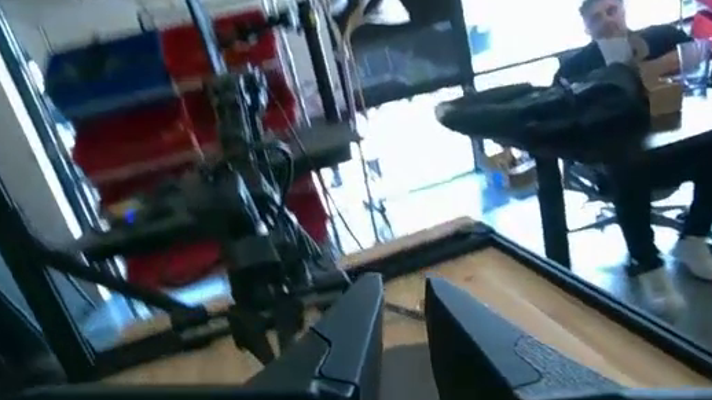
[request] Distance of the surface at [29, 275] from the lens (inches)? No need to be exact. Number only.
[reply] 26
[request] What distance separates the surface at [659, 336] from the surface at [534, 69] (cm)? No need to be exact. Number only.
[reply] 327
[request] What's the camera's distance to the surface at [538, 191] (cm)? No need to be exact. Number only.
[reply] 140
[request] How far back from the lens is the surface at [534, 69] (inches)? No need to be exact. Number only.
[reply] 133
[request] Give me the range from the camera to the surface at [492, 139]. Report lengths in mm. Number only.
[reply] 1400
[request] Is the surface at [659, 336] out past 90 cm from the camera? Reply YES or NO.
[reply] NO
